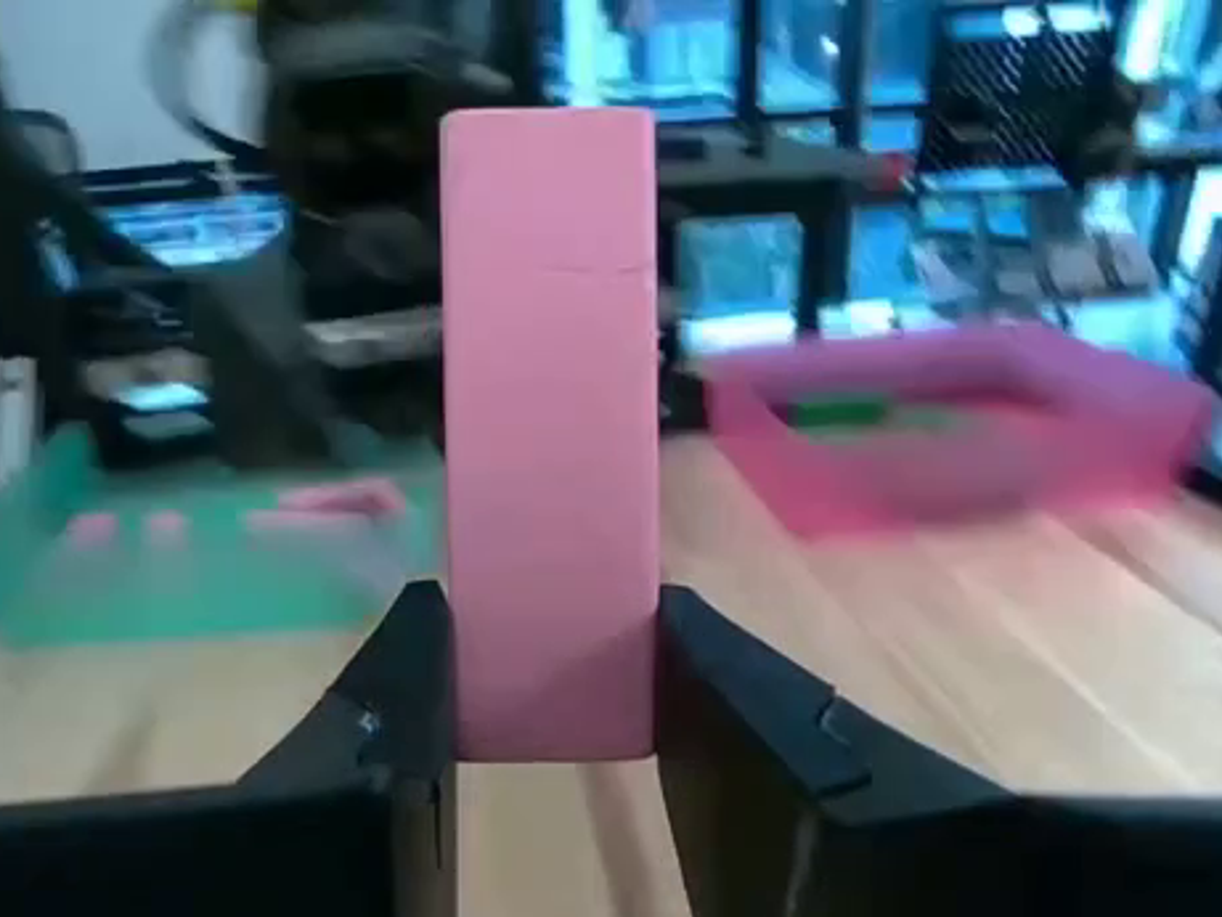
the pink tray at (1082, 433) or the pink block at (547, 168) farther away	the pink tray
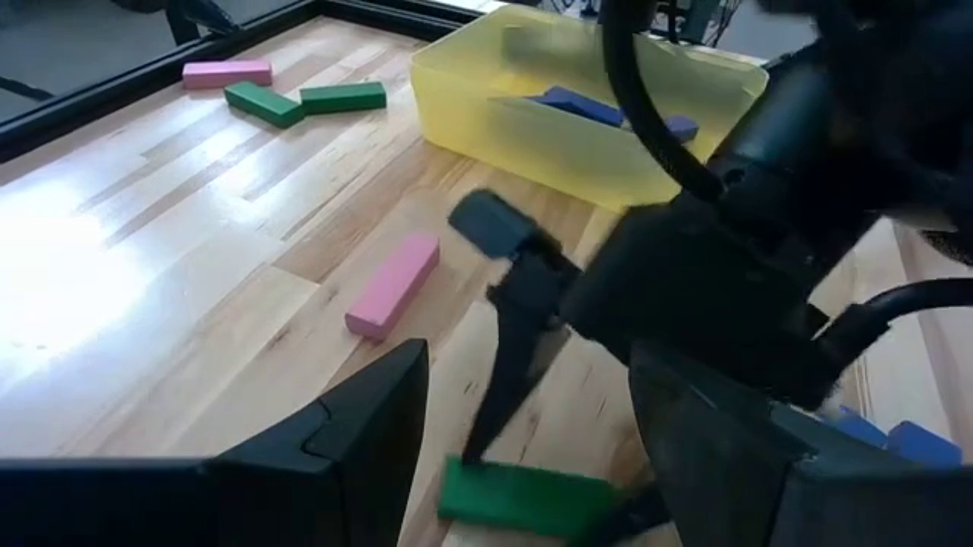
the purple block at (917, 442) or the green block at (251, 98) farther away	the green block
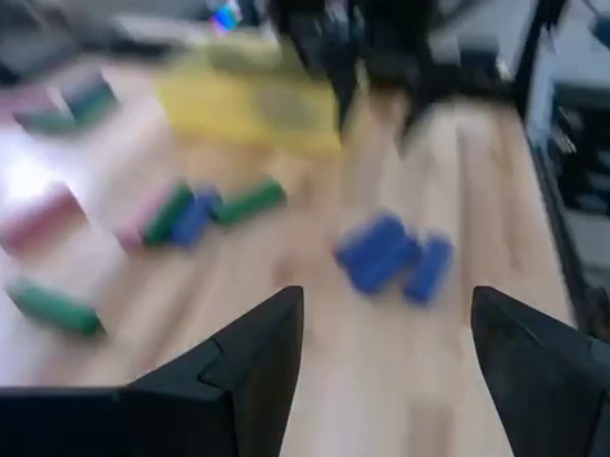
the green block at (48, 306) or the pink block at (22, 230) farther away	the pink block
